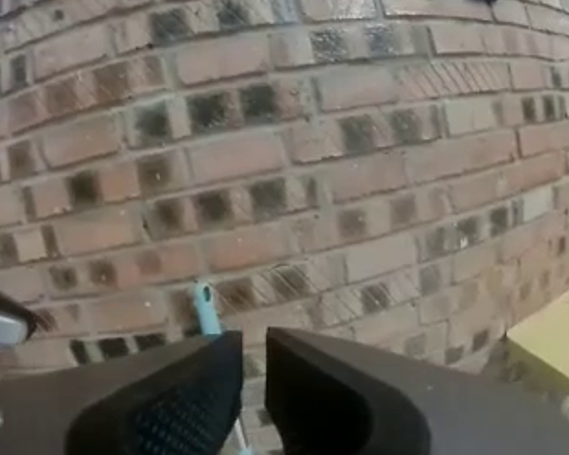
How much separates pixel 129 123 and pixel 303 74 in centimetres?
23.3

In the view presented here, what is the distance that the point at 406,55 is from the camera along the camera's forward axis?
0.345 m

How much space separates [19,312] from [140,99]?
0.906 ft

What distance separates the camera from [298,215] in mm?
367

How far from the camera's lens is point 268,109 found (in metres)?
0.328

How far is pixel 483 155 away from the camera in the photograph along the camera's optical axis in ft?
1.334

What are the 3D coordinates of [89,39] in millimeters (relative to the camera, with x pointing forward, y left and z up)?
(258, 250, 241)

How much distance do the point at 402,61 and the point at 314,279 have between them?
33.8 cm

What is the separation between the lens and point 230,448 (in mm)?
444

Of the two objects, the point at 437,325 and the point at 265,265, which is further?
the point at 437,325

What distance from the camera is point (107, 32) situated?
262mm

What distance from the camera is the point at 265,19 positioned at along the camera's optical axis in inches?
11.77

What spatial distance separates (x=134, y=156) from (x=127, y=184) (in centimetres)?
3.7

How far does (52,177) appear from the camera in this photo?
0.952ft

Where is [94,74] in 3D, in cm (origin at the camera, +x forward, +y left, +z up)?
(27.2, 24.0, 19.2)

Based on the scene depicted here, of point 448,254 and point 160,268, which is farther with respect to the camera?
point 448,254

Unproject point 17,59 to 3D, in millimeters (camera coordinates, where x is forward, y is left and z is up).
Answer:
(238, 366, 225)

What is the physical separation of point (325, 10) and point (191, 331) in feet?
1.594

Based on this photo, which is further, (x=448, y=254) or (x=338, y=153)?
(x=448, y=254)

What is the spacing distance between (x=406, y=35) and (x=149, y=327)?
0.565 metres

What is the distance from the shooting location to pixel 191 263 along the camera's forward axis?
13.94 inches
